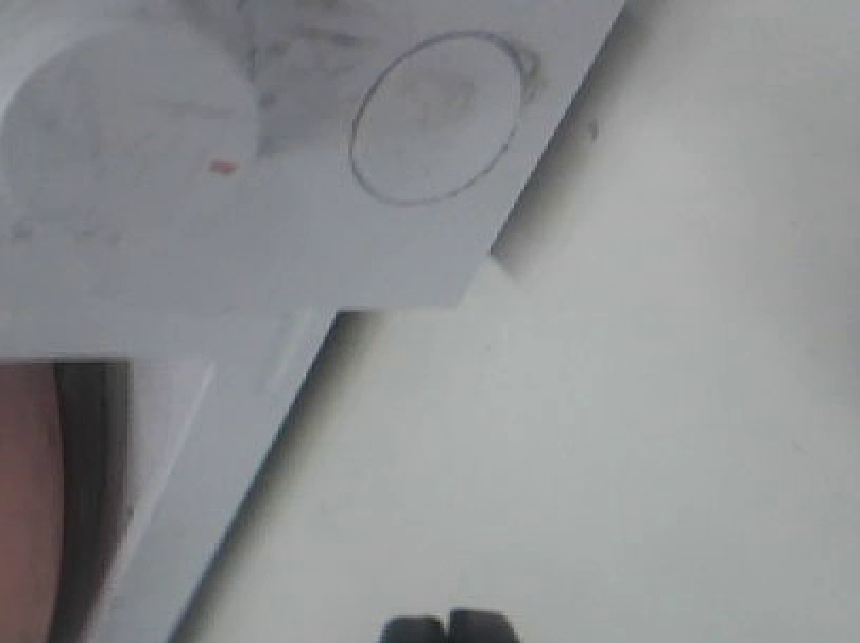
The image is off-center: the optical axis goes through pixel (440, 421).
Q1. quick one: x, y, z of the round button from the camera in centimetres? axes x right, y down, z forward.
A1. (-0.1, -5.4, 18.8)

